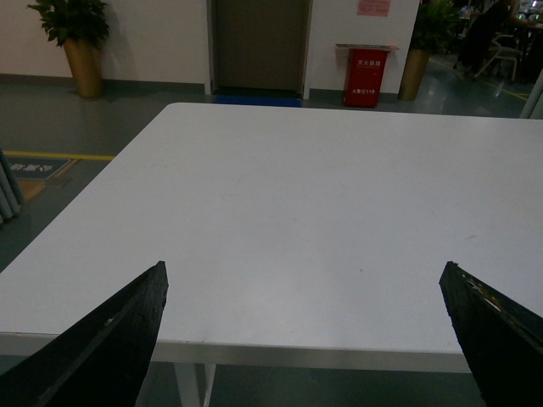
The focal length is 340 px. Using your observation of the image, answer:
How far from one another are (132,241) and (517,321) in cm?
32.0

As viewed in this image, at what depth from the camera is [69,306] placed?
0.848 ft

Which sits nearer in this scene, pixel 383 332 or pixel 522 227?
pixel 383 332

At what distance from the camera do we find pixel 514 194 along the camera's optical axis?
44.6 cm

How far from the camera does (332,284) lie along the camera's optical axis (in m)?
0.29

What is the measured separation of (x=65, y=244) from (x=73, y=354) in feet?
1.00

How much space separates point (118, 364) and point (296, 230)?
0.29 meters

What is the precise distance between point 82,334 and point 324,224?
31.3 cm

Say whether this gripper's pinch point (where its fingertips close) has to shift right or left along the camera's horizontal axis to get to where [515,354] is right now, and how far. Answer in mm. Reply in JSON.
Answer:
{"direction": "right", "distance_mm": 45}

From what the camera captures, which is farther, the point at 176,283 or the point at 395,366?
the point at 176,283

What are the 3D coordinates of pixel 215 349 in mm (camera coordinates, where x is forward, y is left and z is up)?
(234, 38, -98)

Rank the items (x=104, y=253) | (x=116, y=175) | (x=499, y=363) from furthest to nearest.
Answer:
(x=116, y=175) → (x=104, y=253) → (x=499, y=363)

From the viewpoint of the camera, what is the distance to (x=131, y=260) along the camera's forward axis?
1.005ft

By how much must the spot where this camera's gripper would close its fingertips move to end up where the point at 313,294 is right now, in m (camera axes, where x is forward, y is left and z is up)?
(0.175, -0.025, -0.049)

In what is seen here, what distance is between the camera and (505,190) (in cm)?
45.5

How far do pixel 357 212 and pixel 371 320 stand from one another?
0.16 metres

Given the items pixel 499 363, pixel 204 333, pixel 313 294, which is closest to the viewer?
pixel 499 363

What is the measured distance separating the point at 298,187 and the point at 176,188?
154 millimetres

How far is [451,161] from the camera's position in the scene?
21.08 inches

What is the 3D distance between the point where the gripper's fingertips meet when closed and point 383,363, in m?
0.18

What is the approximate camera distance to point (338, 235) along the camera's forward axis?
1.147 feet

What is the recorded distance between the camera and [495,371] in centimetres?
8.0

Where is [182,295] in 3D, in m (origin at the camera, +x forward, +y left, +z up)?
(0.271, 0.071, -0.070)

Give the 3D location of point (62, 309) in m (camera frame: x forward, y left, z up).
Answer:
(0.255, 0.159, -0.077)

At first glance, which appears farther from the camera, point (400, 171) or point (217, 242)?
point (400, 171)

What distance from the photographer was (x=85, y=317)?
0.243 ft

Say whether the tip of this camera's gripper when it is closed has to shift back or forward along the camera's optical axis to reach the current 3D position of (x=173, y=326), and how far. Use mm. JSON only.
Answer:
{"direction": "forward", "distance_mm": 142}
